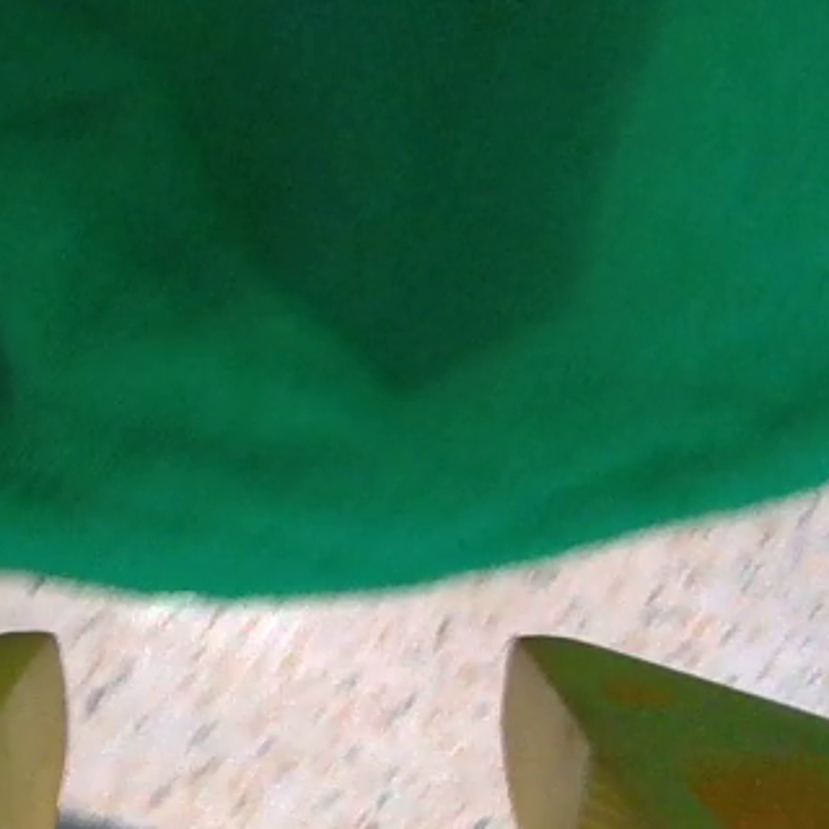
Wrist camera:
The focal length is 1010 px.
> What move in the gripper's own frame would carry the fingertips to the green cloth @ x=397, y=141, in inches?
Right 0.5 inches, up 1.7 inches, forward 1.3 inches.
